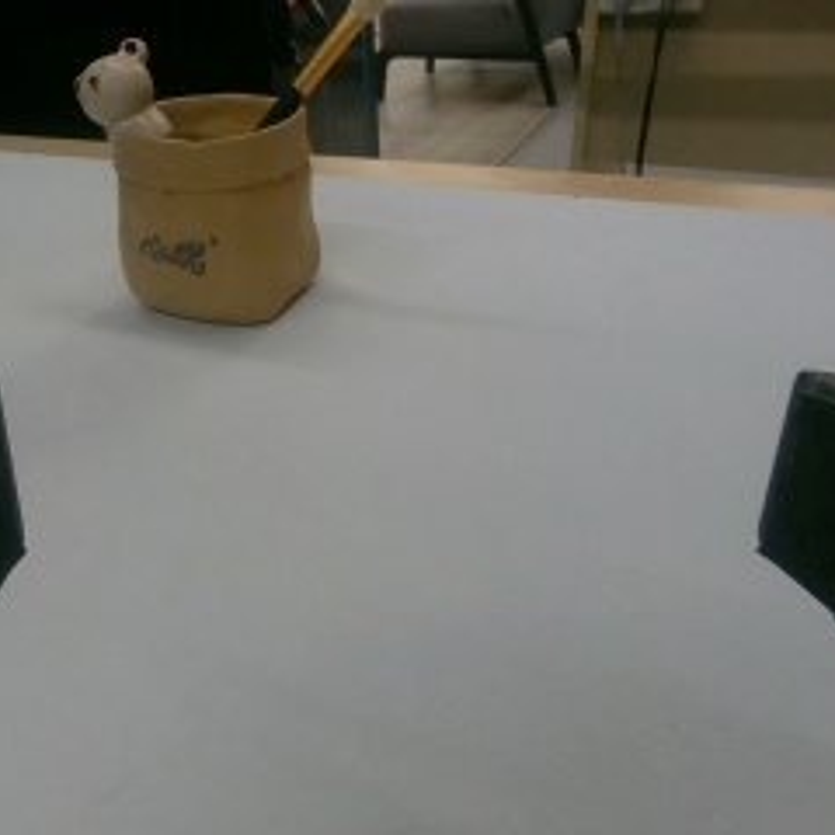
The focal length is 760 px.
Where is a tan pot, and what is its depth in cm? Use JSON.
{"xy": [217, 231], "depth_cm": 28.9}
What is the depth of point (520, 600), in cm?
18.3
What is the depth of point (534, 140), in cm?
275.2
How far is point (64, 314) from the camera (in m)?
0.339
